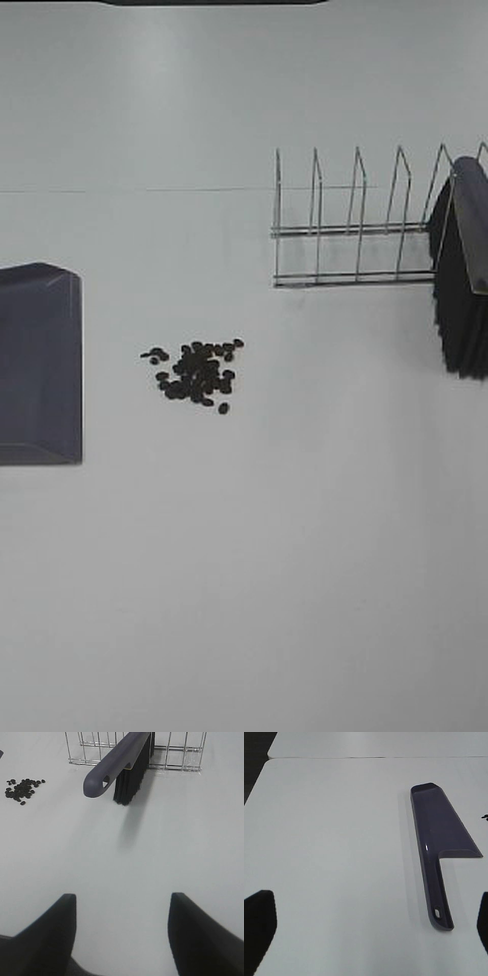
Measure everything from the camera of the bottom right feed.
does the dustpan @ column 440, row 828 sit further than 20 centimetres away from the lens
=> Yes
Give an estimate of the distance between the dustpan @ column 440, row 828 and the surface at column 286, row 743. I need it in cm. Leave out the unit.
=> 33.2
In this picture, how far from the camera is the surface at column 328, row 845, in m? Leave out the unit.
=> 0.420
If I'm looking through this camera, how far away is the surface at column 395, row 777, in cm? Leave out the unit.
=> 51.3
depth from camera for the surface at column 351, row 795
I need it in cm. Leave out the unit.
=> 48.4
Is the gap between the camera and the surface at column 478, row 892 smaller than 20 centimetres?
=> No
